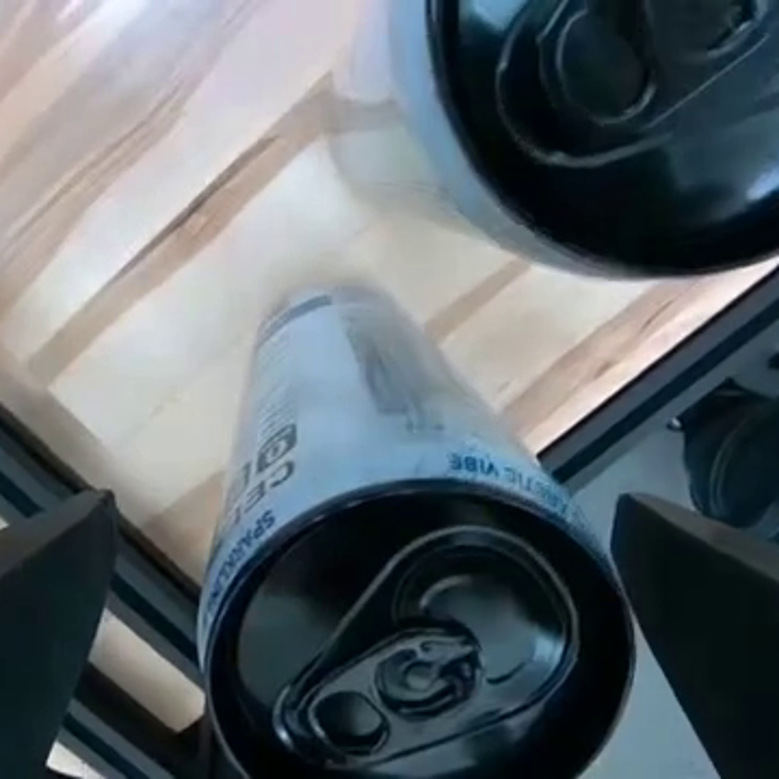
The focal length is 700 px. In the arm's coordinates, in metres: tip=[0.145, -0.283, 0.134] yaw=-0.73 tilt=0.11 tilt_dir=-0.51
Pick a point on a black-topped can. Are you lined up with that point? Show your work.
Black-topped can: at (412, 648)
Going straight down, the gripper lands at: (363, 518)
Error right in the picture ≈ 0.002 m
Error up in the picture ≈ -0.006 m
Picture right, in the arm's axes = (cos(yaw), sin(yaw)) = (cos(-0.73), sin(-0.73)) = (0.745, -0.667)
Picture up, in the arm's axes = (-sin(yaw), cos(yaw)) = (0.667, 0.745)
Move = error right × picture right + error up × picture up = 0.002 × (0.745, -0.667) + (-0.006) × (0.667, 0.745) = (-0.003, -0.006) m
Target = tip + move = (0.145, -0.283) + (-0.003, -0.006) = (0.142, -0.289) m
Length of the move = √((-0.003)² + (-0.006)²) = 0.007 m
Lined up (within 0.02 m)? 0.007 < 0.02, so yes
